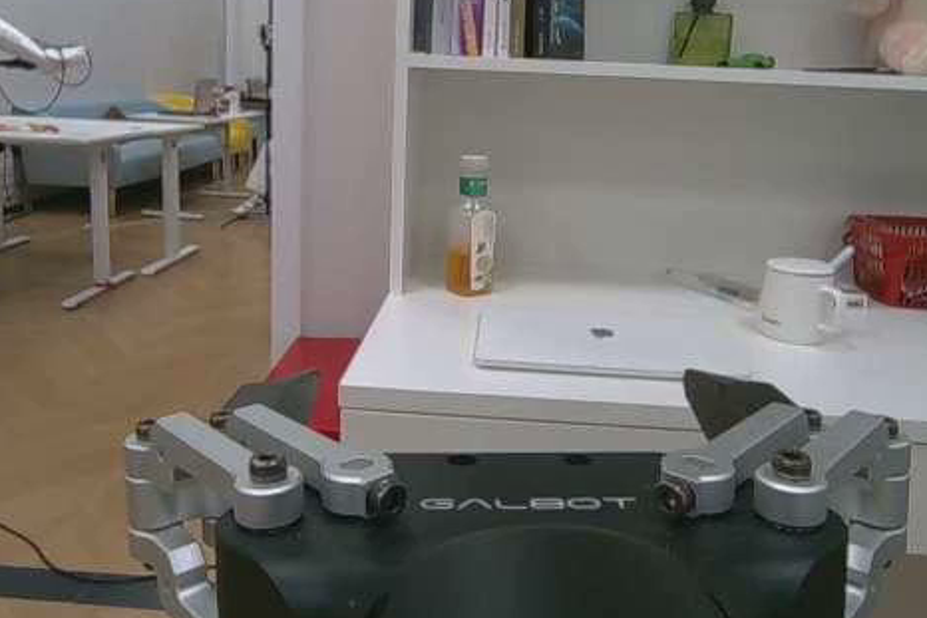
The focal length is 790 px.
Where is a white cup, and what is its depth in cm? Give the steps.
Location: (806, 309)
Edge pixels: (813, 261), (813, 342)
Size in the image = 342 - 261 = 81 px
Physical size ≈ 10.4 cm
Distance from the camera = focal length · physical size / size in the image = 790 · 10.4 / 81 = 101.4 cm
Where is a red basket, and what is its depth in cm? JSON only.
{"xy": [912, 263], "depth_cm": 114.6}
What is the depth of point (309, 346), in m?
1.355
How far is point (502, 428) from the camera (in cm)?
80.2
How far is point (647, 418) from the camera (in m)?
0.789
